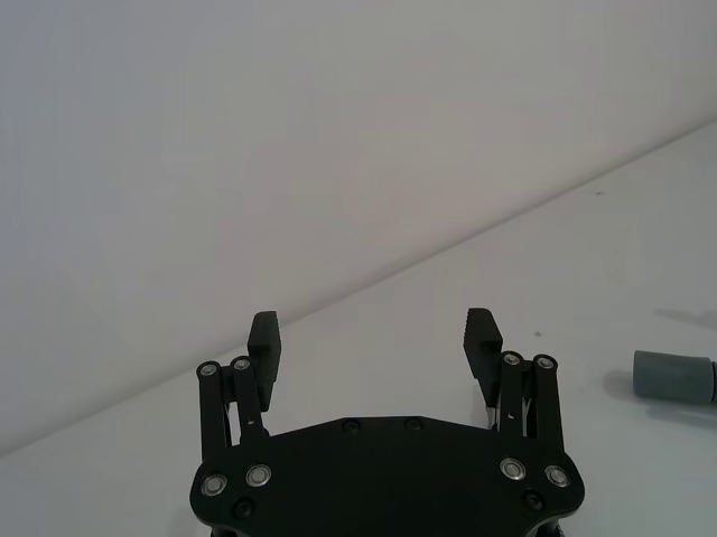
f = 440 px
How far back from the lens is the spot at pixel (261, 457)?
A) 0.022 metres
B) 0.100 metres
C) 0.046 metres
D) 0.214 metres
B) 0.100 metres
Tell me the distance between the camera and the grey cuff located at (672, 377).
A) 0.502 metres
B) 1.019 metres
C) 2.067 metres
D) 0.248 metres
D) 0.248 metres
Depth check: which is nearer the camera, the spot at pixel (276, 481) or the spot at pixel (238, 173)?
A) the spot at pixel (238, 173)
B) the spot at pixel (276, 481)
B) the spot at pixel (276, 481)
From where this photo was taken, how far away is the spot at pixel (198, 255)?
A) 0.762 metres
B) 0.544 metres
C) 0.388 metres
C) 0.388 metres
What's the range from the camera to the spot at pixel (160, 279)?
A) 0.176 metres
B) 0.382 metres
B) 0.382 metres
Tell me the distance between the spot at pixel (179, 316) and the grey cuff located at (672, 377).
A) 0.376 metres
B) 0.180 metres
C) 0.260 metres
A) 0.376 metres
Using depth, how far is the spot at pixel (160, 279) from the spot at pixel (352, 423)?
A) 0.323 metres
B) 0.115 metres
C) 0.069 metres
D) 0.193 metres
A) 0.323 metres
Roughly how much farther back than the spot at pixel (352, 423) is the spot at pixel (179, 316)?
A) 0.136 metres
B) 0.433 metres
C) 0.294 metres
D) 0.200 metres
C) 0.294 metres
